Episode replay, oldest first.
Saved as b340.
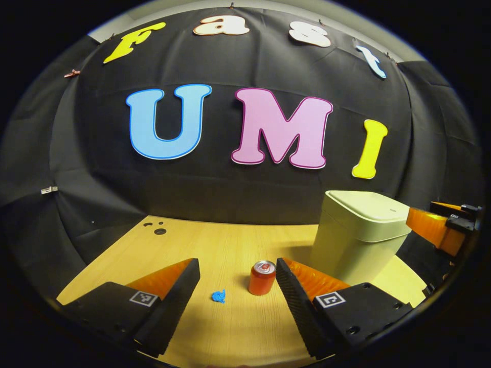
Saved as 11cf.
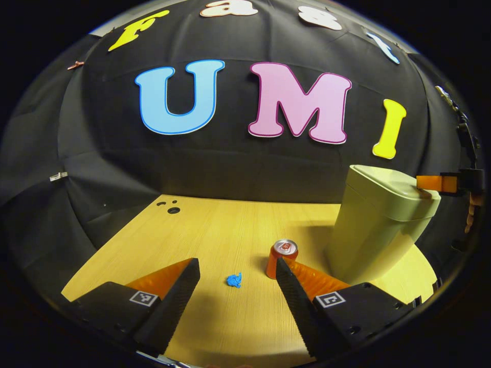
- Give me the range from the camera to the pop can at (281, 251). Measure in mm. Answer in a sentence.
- In camera coordinates, the pop can at (281, 251) has a depth of 302 millimeters.
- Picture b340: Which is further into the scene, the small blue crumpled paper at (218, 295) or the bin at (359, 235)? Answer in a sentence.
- Of the small blue crumpled paper at (218, 295) and the bin at (359, 235), the one with the larger depth is the small blue crumpled paper.
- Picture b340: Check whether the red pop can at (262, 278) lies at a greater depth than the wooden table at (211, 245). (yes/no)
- no
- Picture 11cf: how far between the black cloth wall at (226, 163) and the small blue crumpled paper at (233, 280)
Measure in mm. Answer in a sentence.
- Between the black cloth wall at (226, 163) and the small blue crumpled paper at (233, 280), the distance is 445 millimeters.
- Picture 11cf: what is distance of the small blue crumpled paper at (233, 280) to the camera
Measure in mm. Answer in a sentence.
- The camera sees the small blue crumpled paper at (233, 280) at a depth of 314 millimeters.
